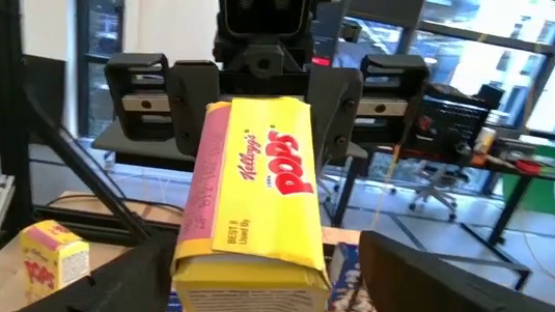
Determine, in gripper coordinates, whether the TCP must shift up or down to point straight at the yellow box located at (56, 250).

down

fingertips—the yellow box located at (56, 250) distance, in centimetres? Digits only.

34.8

